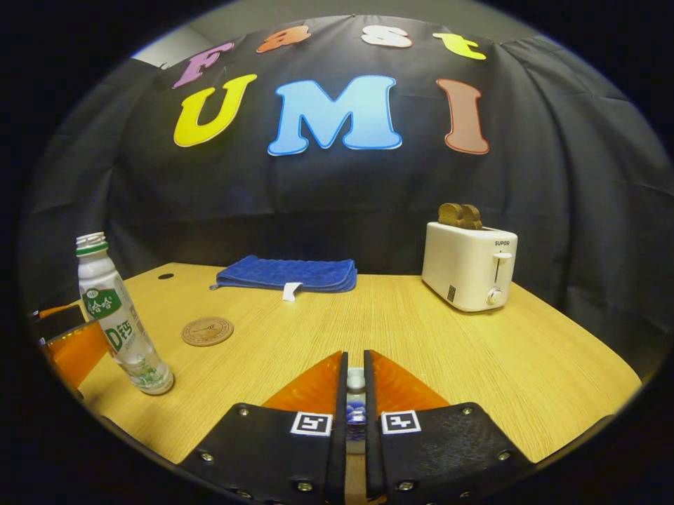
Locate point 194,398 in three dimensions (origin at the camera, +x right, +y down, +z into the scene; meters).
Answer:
(-0.153, 0.169, 0.149)

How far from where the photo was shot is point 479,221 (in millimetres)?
396

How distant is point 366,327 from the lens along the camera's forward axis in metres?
0.330

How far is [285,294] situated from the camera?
1.471 feet

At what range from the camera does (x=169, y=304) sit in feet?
1.228

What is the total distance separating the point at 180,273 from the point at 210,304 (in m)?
0.330

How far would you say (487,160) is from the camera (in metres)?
0.502

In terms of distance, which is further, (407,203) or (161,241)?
(161,241)

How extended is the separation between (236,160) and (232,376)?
2.116 feet

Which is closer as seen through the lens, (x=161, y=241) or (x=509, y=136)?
(x=509, y=136)

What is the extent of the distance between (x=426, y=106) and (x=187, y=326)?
822 mm

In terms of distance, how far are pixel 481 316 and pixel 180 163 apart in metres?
1.004

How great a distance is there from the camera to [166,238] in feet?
2.212

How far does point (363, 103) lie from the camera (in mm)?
506

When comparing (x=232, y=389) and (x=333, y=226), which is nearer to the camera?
(x=232, y=389)

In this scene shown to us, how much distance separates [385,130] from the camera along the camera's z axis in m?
0.518

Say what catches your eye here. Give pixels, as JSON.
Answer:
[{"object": "teapot lid", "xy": [354, 382]}]

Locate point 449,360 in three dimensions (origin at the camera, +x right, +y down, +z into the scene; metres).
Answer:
(0.141, 0.154, 0.227)
